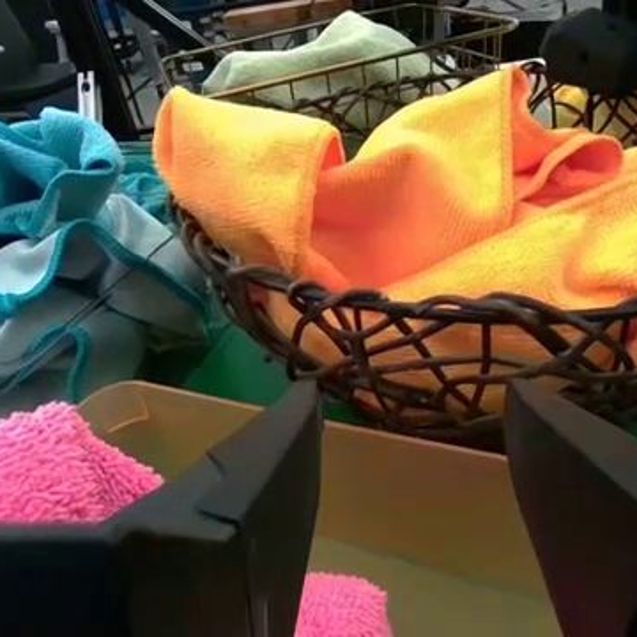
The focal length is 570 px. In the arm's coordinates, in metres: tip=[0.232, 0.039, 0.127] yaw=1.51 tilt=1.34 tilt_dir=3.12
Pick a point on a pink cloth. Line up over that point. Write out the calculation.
Pink cloth: pixel (25, 471)
Where the gripper would land: below the image
Error right in the image ≈ -0.085 m
Error up in the image ≈ 0.004 m
Image right, in the arm's axes = (cos(yaw), sin(yaw)) = (cos(1.51), sin(1.51)) = (0.061, 0.998)
Image up, in the arm's axes = (-sin(yaw), cos(yaw)) = (-0.998, 0.061)
Move = error right · image right + error up · image up = -0.085 · (0.061, 0.998) + 0.004 · (-0.998, 0.061) = (-0.009, -0.085) m
Goal = tip + move = (0.232, 0.039) + (-0.009, -0.085) = (0.223, -0.046) m
Length of the move = √((-0.009)² + (-0.085)²) = 0.085 m
Lined up before moving (within 0.02 m)? 0.085 ≥ 0.02, so no
